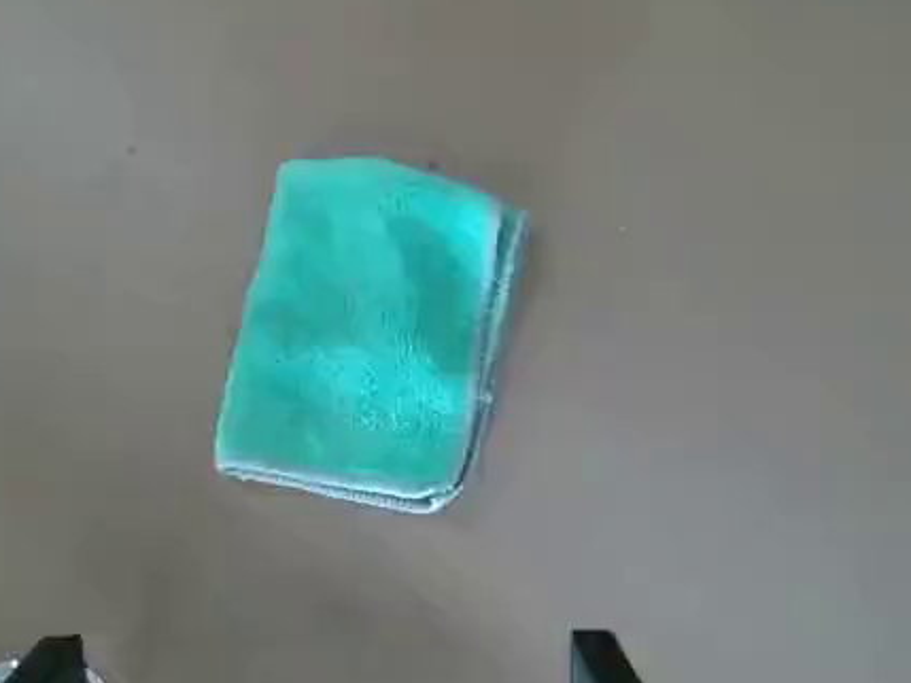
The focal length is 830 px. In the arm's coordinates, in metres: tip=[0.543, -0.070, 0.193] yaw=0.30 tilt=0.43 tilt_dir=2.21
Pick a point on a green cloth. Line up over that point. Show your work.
Green cloth: pixel (357, 397)
Spot straight below the gripper: (433, 613)
Gap right in the image ≈ -0.029 m
Gap up in the image ≈ 0.090 m
Image right, in the arm's axes = (cos(yaw), sin(yaw)) = (cos(0.30), sin(0.30)) = (0.955, 0.296)
Image up, in the arm's axes = (-sin(yaw), cos(yaw)) = (-0.296, 0.955)
Move = gap right × image right + gap up × image up = -0.029 × (0.955, 0.296) + 0.090 × (-0.296, 0.955) = (-0.054, 0.077) m
Goal = tip + move = (0.543, -0.070) + (-0.054, 0.077) = (0.489, 0.007) m
Length of the move = √((-0.054)² + 0.077²) = 0.094 m
Lined up to begin with (within 0.02 m)? 0.094 ≥ 0.02, so no
